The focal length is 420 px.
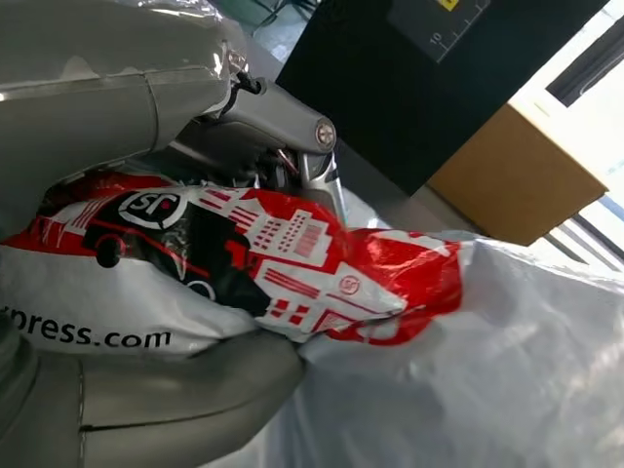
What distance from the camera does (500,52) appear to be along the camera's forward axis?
26.3cm

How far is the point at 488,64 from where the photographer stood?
26.9cm

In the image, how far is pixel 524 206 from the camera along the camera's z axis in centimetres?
37.3

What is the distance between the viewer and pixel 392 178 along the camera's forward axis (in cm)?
32.9

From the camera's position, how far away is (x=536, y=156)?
14.08 inches

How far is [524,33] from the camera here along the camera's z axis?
10.00 inches

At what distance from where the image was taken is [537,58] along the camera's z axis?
0.847 feet

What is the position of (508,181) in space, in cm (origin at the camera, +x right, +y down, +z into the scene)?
(16.7, -4.4, 36.6)

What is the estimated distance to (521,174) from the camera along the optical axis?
0.363 metres

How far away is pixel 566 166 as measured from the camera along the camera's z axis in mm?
359
